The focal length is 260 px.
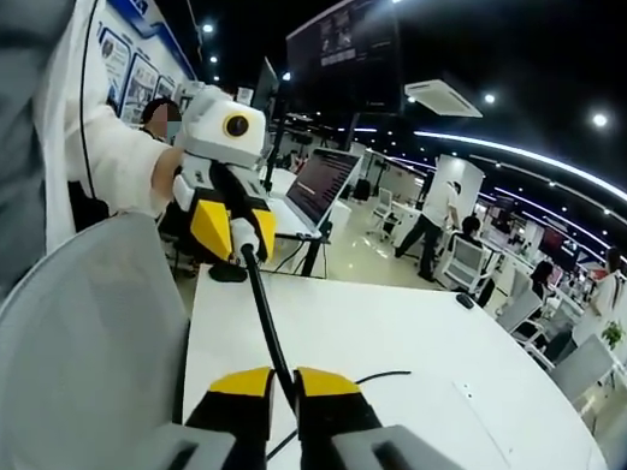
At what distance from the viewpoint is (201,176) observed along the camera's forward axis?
204 mm

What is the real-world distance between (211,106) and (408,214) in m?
4.51

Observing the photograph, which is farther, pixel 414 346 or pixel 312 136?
pixel 312 136

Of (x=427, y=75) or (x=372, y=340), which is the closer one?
(x=372, y=340)

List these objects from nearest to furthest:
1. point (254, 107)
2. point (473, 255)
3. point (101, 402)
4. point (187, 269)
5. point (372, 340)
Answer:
point (101, 402) → point (372, 340) → point (254, 107) → point (187, 269) → point (473, 255)

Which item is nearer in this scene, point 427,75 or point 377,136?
point 427,75

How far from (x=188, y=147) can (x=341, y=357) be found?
0.46 metres

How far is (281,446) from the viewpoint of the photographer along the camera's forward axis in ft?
0.83

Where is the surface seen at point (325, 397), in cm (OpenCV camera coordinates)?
(0.6, 5.8, 7.7)

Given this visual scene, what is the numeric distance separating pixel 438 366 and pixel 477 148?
6.02 meters

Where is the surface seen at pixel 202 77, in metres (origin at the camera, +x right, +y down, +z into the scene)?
(-2.001, -3.092, 3.827)

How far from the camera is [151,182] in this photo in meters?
0.26

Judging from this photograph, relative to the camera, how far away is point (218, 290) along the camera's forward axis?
1.847ft

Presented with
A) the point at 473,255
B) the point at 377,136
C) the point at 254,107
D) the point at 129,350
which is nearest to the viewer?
the point at 129,350

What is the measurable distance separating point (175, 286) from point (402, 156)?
19.626ft

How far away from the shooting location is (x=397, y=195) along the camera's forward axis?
565.7cm

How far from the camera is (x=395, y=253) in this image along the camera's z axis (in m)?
4.11

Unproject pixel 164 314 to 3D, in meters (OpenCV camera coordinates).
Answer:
(-0.243, 0.128, 0.348)

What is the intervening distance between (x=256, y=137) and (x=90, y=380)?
0.31m

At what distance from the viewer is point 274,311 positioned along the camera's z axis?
557 mm

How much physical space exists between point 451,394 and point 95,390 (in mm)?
645

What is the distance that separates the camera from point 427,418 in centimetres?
35.1

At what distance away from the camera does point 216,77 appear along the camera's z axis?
3.98 metres
